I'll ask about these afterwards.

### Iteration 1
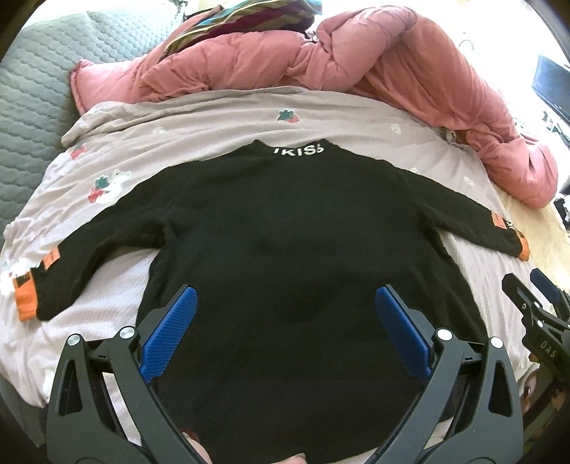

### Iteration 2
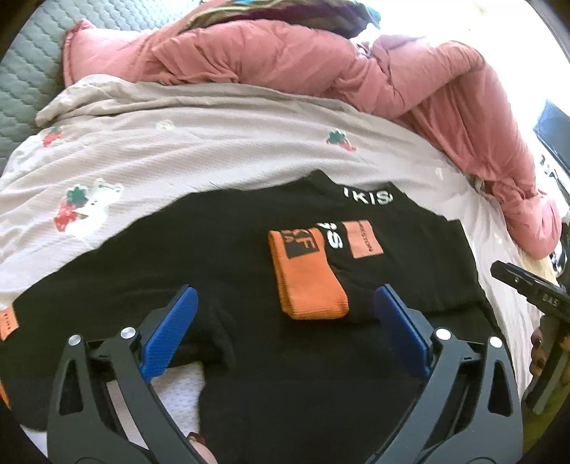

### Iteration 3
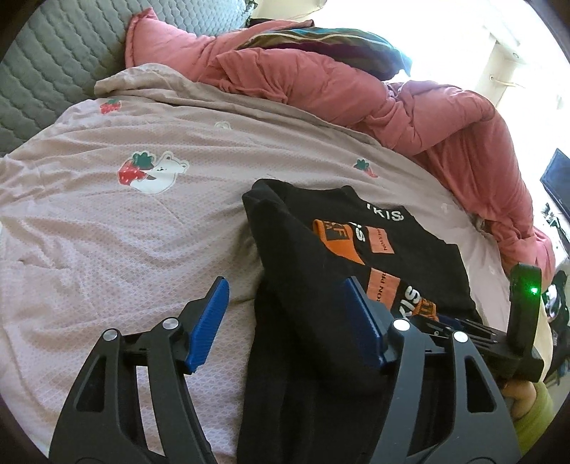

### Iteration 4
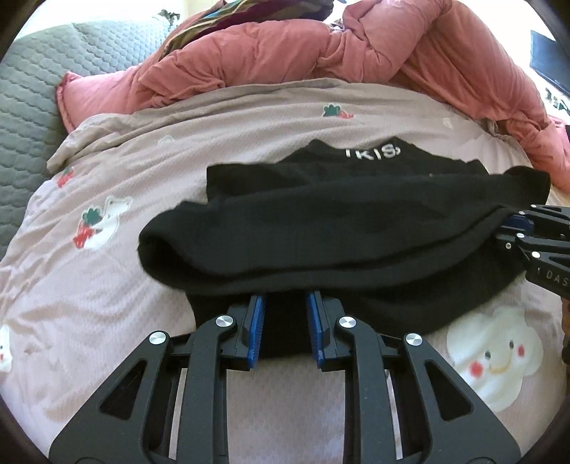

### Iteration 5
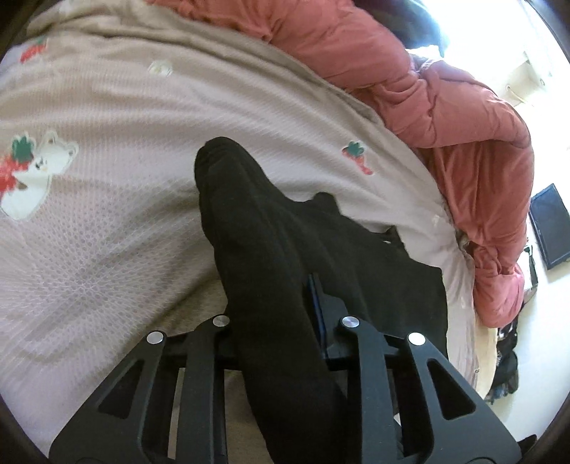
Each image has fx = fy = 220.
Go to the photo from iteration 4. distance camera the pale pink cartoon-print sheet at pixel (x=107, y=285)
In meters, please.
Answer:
About 0.149 meters
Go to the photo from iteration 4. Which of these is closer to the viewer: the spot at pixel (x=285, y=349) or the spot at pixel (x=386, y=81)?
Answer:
The spot at pixel (x=285, y=349)
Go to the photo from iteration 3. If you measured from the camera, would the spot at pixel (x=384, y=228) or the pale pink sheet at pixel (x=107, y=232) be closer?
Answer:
The pale pink sheet at pixel (x=107, y=232)
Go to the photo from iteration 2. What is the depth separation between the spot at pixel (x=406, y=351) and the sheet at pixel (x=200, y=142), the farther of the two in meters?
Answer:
About 0.208 meters
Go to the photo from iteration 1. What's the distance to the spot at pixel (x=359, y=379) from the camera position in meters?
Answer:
About 0.157 meters
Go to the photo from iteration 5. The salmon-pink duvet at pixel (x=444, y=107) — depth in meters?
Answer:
About 0.316 meters
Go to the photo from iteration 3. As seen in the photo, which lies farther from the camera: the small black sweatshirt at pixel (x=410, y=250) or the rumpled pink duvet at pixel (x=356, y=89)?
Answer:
The rumpled pink duvet
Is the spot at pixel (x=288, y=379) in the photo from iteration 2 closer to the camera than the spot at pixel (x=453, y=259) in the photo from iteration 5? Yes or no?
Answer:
Yes
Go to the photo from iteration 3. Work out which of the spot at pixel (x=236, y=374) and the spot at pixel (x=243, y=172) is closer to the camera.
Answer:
The spot at pixel (x=236, y=374)
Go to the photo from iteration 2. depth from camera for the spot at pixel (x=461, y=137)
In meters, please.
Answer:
About 0.428 meters
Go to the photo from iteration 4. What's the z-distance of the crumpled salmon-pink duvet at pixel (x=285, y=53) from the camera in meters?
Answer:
About 0.359 meters
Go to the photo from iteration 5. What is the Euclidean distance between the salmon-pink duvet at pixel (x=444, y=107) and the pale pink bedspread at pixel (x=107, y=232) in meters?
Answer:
About 0.563 meters
